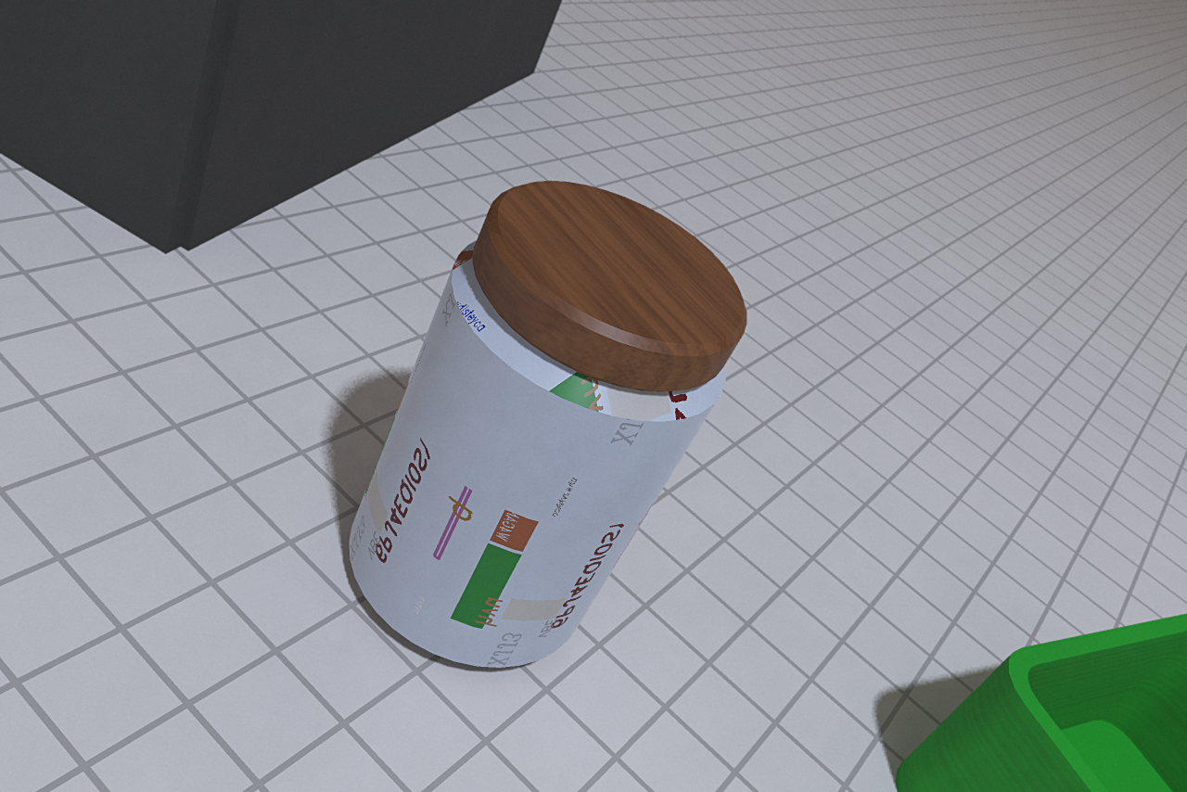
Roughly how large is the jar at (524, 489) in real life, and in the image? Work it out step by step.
Real size ≈ 13.7 cm
Edges: (457, 662), (636, 202)
Size in pixels = sqrt((636 - 457)^2 + (662 - 202)^2) = 494 px
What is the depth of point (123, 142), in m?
0.381
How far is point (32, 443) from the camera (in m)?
0.310
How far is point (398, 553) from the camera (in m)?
0.292
